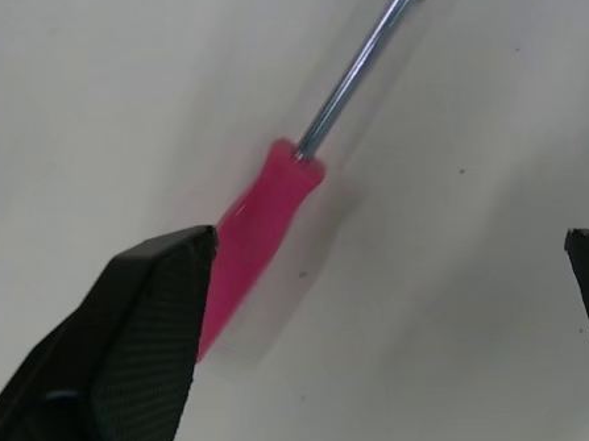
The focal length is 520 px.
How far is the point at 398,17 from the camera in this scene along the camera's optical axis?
0.422 feet

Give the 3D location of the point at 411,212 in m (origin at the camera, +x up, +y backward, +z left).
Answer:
(0.002, -0.148, -0.034)

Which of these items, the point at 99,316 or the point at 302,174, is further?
the point at 302,174

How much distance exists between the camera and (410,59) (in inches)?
5.20

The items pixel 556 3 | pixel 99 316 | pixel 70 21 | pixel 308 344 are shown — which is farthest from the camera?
pixel 308 344

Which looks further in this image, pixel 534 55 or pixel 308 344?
pixel 308 344

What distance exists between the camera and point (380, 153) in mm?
143

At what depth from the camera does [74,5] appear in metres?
0.14

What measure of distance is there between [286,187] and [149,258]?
7.8 cm

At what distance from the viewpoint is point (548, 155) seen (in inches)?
5.30

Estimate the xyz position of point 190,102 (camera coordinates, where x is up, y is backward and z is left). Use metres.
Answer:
(0.034, -0.149, 0.029)

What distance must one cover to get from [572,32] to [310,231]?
0.292 ft

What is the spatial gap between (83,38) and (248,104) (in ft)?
0.16

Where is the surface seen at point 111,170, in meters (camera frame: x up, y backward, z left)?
(0.015, -0.163, 0.055)

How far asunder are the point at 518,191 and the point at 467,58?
0.130ft

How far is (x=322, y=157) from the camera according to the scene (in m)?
0.15

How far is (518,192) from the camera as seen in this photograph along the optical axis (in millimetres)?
140

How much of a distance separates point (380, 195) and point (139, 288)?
91 mm

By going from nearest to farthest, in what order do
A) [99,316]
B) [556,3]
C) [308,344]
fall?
[99,316]
[556,3]
[308,344]

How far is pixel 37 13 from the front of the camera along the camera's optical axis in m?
0.15

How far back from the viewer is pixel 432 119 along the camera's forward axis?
0.14 metres

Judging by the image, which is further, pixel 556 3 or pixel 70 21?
pixel 70 21

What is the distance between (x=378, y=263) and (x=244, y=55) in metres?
0.07
